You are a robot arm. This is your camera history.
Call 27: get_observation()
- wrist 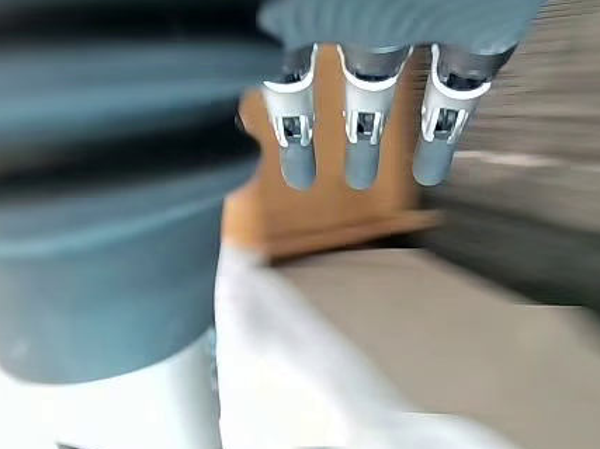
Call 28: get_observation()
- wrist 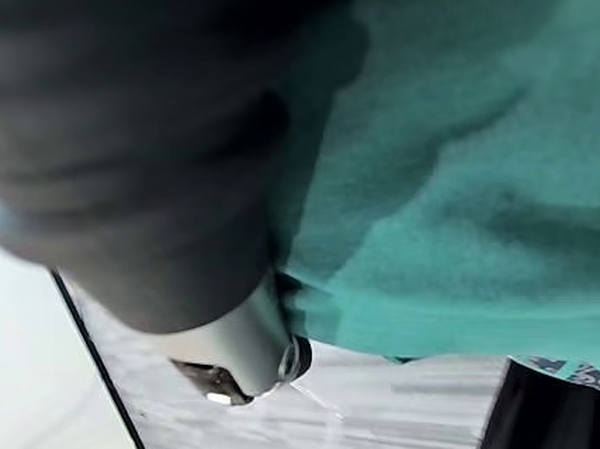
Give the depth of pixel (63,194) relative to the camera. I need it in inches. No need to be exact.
3 in from the camera.
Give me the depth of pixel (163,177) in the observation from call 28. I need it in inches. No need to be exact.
Roughly 3 in from the viewpoint.
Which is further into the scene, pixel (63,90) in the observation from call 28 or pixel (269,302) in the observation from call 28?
Pixel (269,302) in the observation from call 28.
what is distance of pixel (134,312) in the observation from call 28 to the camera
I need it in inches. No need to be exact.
The depth is 4 in.
